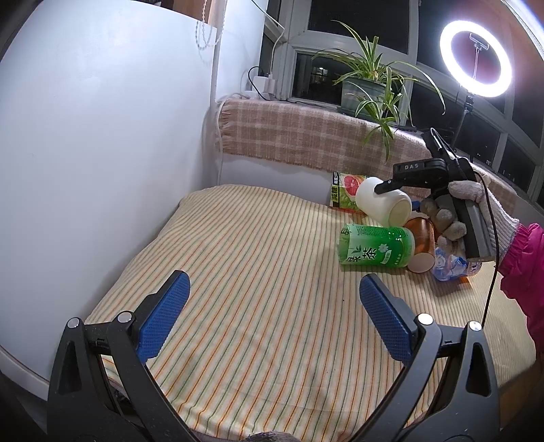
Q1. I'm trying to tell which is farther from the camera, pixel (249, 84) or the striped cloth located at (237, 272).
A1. pixel (249, 84)

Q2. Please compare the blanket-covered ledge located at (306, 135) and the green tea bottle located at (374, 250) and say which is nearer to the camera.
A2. the green tea bottle

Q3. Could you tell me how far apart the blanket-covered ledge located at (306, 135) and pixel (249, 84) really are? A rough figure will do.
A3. approximately 12 inches

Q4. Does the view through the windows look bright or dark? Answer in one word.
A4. Dark

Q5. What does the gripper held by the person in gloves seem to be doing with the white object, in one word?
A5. Grasping

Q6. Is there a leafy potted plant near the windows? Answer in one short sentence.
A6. Yes, a potted plant with long green leaves is near the windows.

